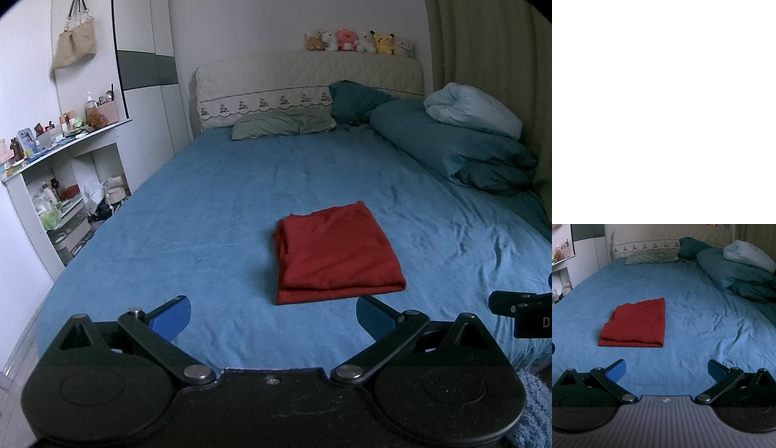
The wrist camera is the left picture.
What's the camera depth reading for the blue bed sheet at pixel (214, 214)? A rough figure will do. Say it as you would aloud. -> sixty-eight centimetres
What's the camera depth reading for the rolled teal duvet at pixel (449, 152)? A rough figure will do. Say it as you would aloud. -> seventy centimetres
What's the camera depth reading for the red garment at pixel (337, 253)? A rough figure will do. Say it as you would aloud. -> forty-seven centimetres
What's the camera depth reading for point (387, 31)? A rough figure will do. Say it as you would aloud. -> one hundred forty-six centimetres
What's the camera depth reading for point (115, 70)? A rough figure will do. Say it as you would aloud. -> eighty-eight centimetres
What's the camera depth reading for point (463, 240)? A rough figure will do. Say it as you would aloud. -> forty-seven centimetres
